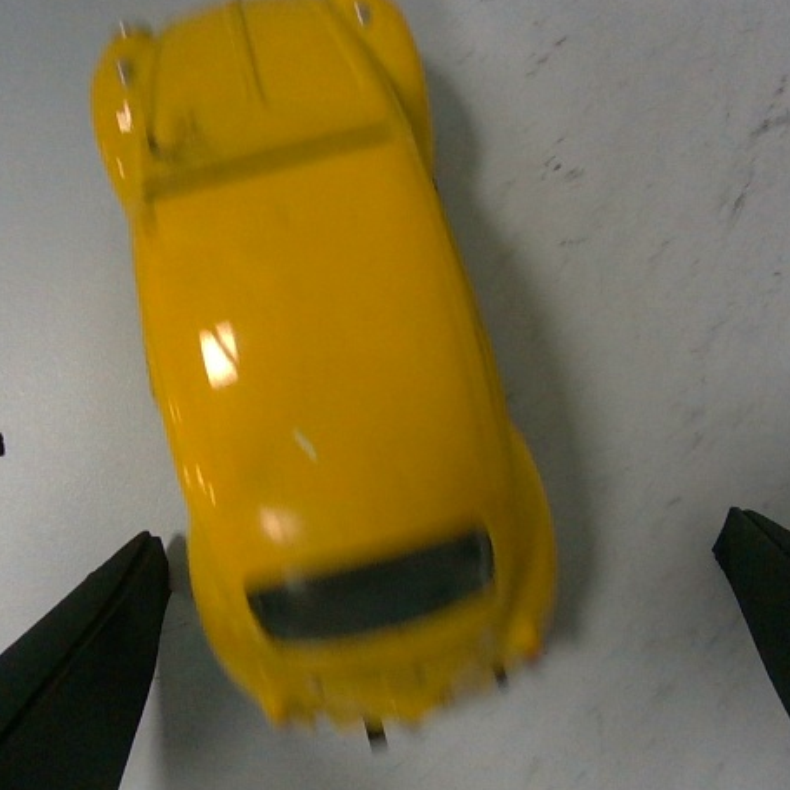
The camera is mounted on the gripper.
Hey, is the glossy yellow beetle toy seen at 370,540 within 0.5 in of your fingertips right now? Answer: no
